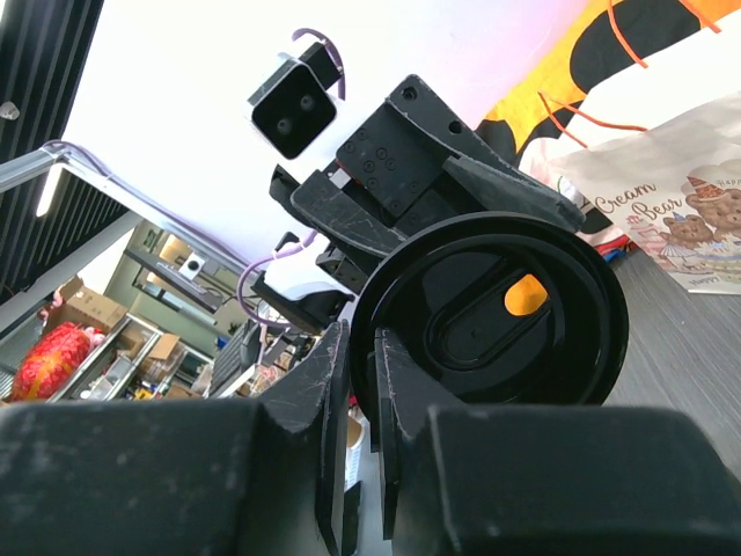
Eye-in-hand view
Imagine someone sliding the black round lid over to the paper bag at column 665, row 182. Right or left, in the image?
right
Is the black round lid farther from the camera or closer to it than the paper bag at column 665, row 182?
closer
To get the paper bag at column 665, row 182 to the black round lid, which way does it have to go in the frame: down or up?
down
